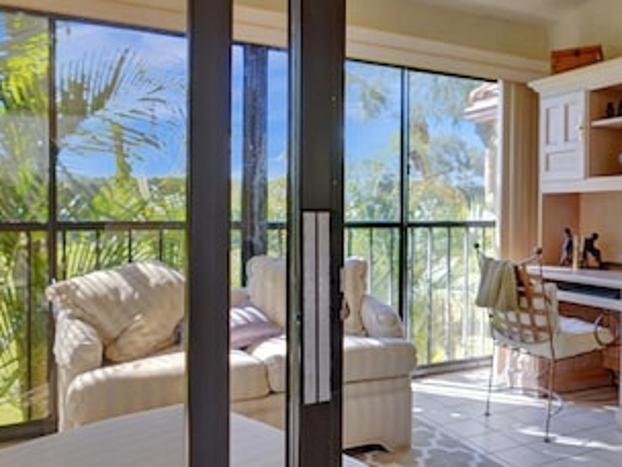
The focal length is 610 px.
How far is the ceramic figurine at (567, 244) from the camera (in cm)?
445.1
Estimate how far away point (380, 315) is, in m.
3.295
